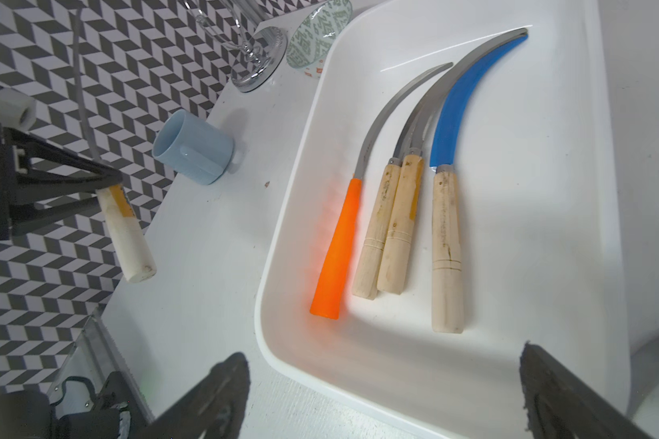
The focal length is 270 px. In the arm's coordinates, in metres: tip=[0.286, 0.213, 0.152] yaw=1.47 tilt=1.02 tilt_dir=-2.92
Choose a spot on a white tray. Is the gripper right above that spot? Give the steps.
White tray: at (439, 384)
Spot straight below the gripper: (449, 360)
Error right in the picture ~ -0.006 m
Error up in the picture ~ -0.015 m
Picture right, in the arm's axes = (cos(yaw), sin(yaw)) = (cos(1.47), sin(1.47)) = (0.101, 0.995)
Picture up, in the arm's axes = (-sin(yaw), cos(yaw)) = (-0.995, 0.101)
Move = error right * picture right + error up * picture up = -0.006 * (0.101, 0.995) + (-0.015) * (-0.995, 0.101) = (0.014, -0.007) m
New position = tip + move = (0.286, 0.213) + (0.014, -0.007) = (0.300, 0.206) m
Distance to move = sqrt(0.014**2 + (-0.007)**2) = 0.016 m
Lined up (within 0.02 m)? 0.016 < 0.02, so yes
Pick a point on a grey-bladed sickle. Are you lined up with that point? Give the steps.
Grey-bladed sickle: at (426, 76)
Spot straight below the gripper: (449, 360)
Error right in the picture ~ 0.014 m (measured parallel to the ground, though from here the point appears left of the landing spot)
Error up in the picture ~ 0.278 m
Picture right, in the arm's axes = (cos(yaw), sin(yaw)) = (cos(1.47), sin(1.47)) = (0.101, 0.995)
Picture up, in the arm's axes = (-sin(yaw), cos(yaw)) = (-0.995, 0.101)
Move = error right * picture right + error up * picture up = 0.014 * (0.101, 0.995) + 0.278 * (-0.995, 0.101) = (-0.275, 0.042) m
New position = tip + move = (0.286, 0.213) + (-0.275, 0.042) = (0.011, 0.255) m
Distance to move = sqrt((-0.275)**2 + 0.042**2) = 0.278 m
Lined up (within 0.02 m)? 0.278 >= 0.02, so no
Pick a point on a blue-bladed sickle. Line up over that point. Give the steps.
Blue-bladed sickle: at (447, 309)
Spot straight below the gripper: (449, 360)
Error right in the picture ~ 0.008 m
Error up in the picture ~ 0.031 m
Picture right, in the arm's axes = (cos(yaw), sin(yaw)) = (cos(1.47), sin(1.47)) = (0.101, 0.995)
Picture up, in the arm's axes = (-sin(yaw), cos(yaw)) = (-0.995, 0.101)
Move = error right * picture right + error up * picture up = 0.008 * (0.101, 0.995) + 0.031 * (-0.995, 0.101) = (-0.030, 0.011) m
New position = tip + move = (0.286, 0.213) + (-0.030, 0.011) = (0.256, 0.224) m
Distance to move = sqrt((-0.030)**2 + 0.011**2) = 0.032 m
Already lined up (within 0.02 m)? 0.032 >= 0.02, so no
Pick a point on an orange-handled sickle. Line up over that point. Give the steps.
Orange-handled sickle: at (330, 287)
Spot straight below the gripper: (449, 360)
Error right in the picture ~ -0.102 m
Error up in the picture ~ 0.057 m
Picture right, in the arm's axes = (cos(yaw), sin(yaw)) = (cos(1.47), sin(1.47)) = (0.101, 0.995)
Picture up, in the arm's axes = (-sin(yaw), cos(yaw)) = (-0.995, 0.101)
Move = error right * picture right + error up * picture up = -0.102 * (0.101, 0.995) + 0.057 * (-0.995, 0.101) = (-0.067, -0.096) m
New position = tip + move = (0.286, 0.213) + (-0.067, -0.096) = (0.219, 0.117) m
Distance to move = sqrt((-0.067)**2 + (-0.096)**2) = 0.117 m
Already lined up (within 0.02 m)? 0.117 >= 0.02, so no
